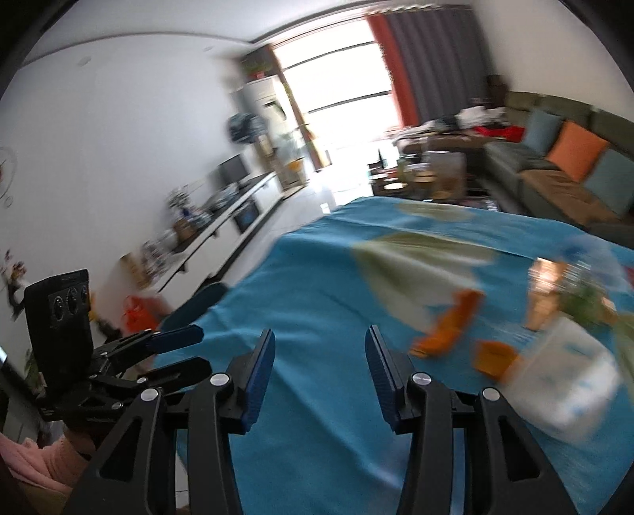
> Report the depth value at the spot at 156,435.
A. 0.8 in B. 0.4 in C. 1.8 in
C.
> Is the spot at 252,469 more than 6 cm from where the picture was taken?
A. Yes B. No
A.
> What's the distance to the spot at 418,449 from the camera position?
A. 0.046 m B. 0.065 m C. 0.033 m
A.
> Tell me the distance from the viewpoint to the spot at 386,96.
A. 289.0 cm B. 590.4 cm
A.
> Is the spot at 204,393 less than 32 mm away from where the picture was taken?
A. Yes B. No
B.
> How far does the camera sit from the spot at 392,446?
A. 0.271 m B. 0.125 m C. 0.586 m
B.
